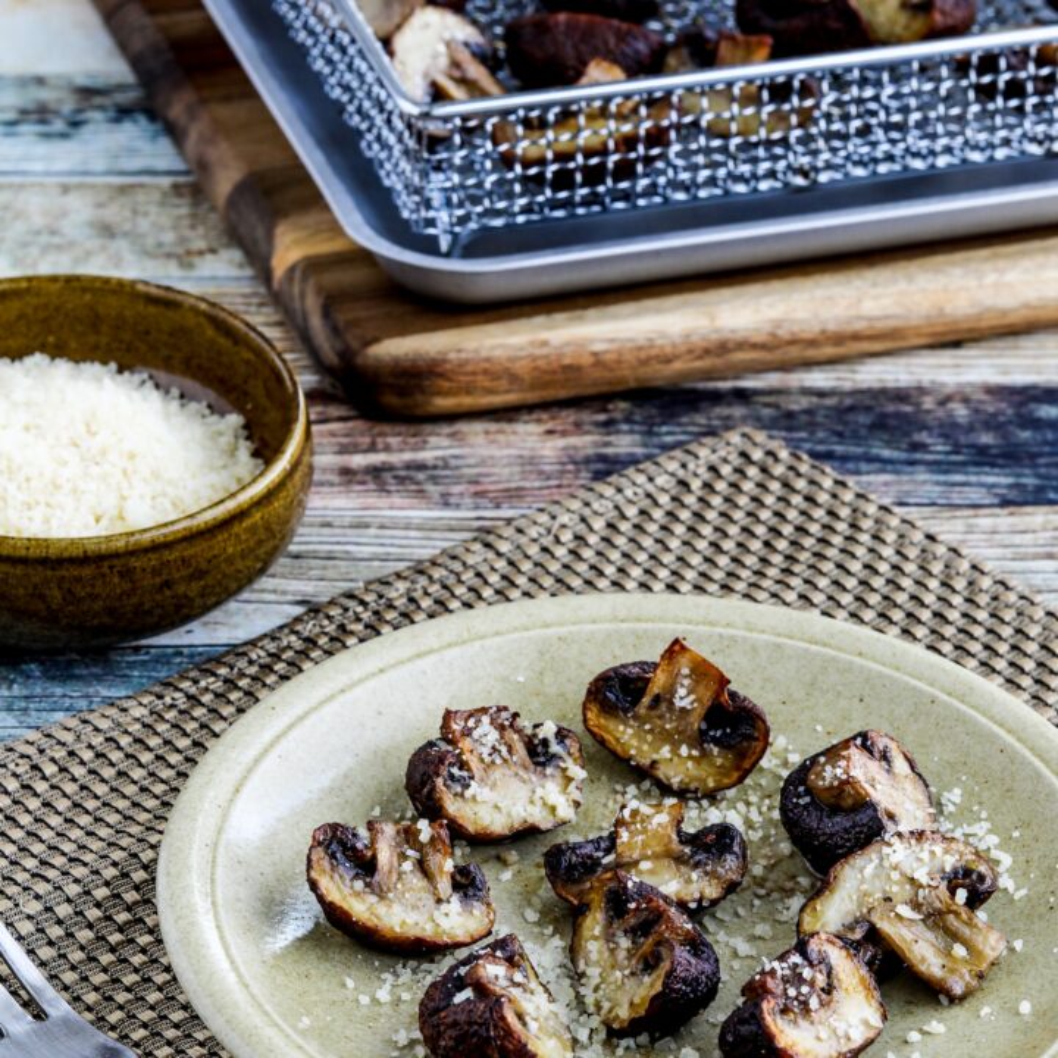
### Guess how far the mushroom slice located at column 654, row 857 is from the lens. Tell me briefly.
About 55.4 cm from the camera.

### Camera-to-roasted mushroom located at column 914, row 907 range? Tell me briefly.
Looks like 54.0 cm.

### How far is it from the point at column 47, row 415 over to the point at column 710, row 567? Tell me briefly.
About 16.4 cm apart.

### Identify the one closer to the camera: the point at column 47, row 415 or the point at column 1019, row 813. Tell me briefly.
The point at column 1019, row 813 is nearer the lens.

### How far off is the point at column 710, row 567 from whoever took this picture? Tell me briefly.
About 69.5 cm from the camera.

